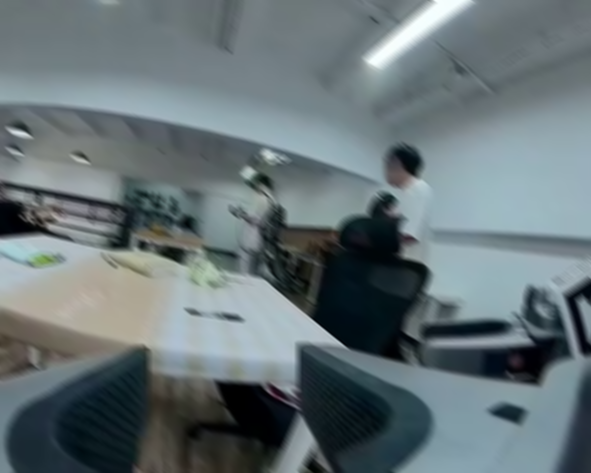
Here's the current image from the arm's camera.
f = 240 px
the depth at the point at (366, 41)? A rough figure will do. 8 ft
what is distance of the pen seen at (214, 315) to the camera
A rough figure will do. 2 ft
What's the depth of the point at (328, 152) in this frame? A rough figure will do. 11 ft
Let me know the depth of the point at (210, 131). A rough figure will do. 9 ft
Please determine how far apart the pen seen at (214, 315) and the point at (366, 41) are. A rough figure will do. 11 ft
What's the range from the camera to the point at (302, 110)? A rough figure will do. 11 ft
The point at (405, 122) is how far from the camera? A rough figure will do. 12 ft
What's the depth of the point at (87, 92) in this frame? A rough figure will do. 7 ft
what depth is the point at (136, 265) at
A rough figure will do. 2 ft
